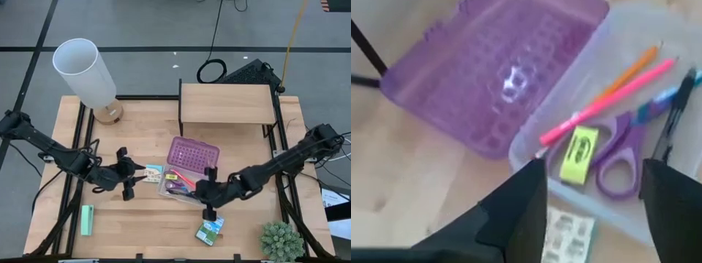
> From the camera's point of view, is the orange pencil at column 631, row 72 or the spot at pixel column 364, row 30 farther away?
spot at pixel column 364, row 30
> Work out how much farther the spot at pixel column 604, row 9 lies from the camera than the spot at pixel column 688, row 85 does. I need it in cm. Digits only.
6.9
> Depth check: is the spot at pixel column 686, row 218 in front of the spot at pixel column 441, row 142 from the camera's point of view?
Yes.
> In this photo, does the spot at pixel column 569, row 71 lie less than 60 cm from the point the shot was taken from?
Yes.
